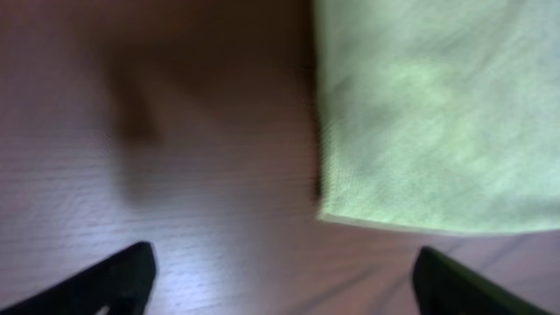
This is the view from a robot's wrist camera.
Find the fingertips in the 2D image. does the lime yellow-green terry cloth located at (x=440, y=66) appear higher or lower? Higher.
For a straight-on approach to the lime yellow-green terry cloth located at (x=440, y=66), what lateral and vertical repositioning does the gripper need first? 10.5 centimeters right, 4.4 centimeters up.
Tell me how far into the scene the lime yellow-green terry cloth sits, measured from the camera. Approx. 18.5 centimeters.
